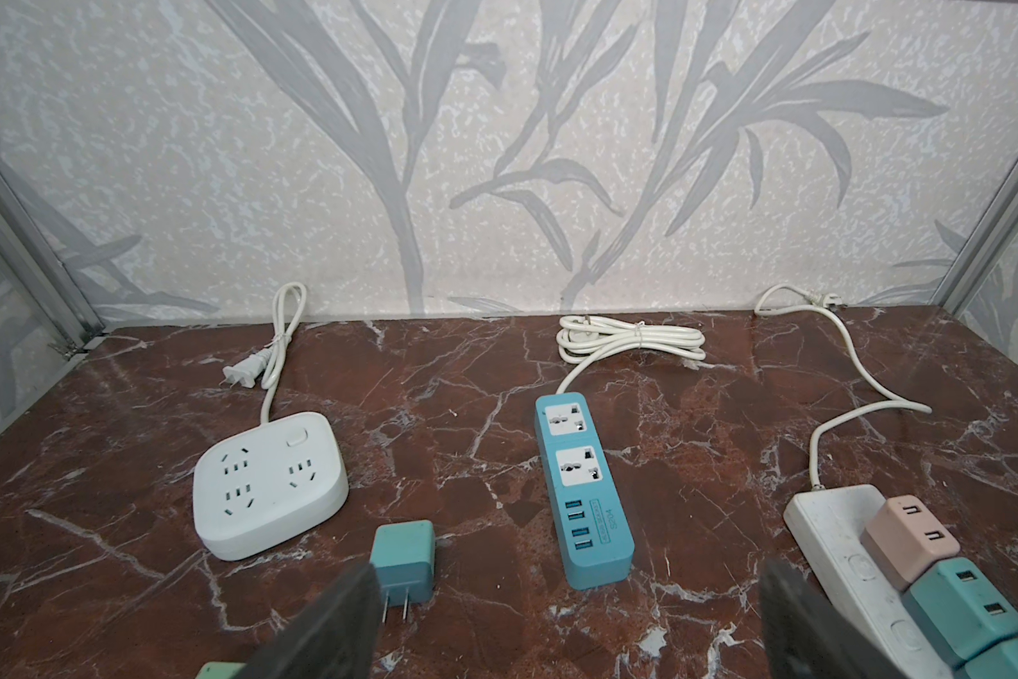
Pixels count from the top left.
Measured across, the beige-pink cube plug at (907, 540) comes to 4.9 cm.
The beige-pink cube plug at (907, 540) and the white power strip at (830, 515) differ in depth, and the closer of them is the beige-pink cube plug.
The depth at the teal plug at (402, 553) is 30.3 cm.
